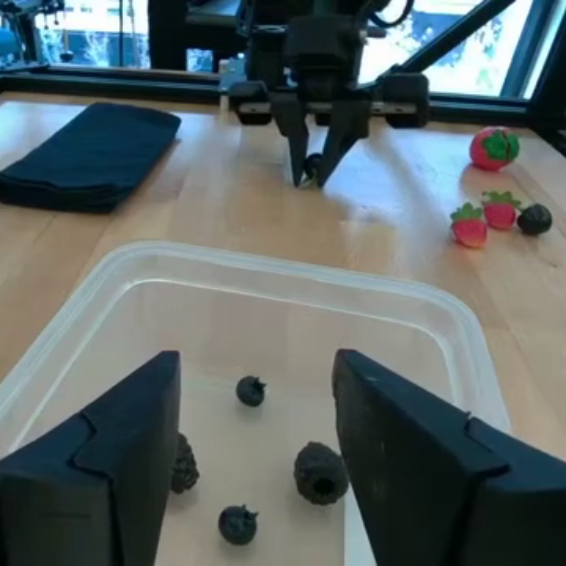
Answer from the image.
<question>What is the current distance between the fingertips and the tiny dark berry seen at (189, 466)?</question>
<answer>Around 12.7 centimetres.</answer>
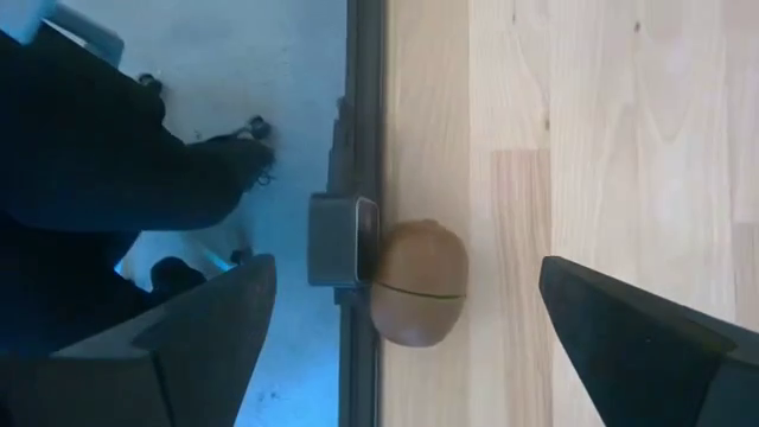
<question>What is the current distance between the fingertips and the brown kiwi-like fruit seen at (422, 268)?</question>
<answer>Around 7.6 centimetres.</answer>
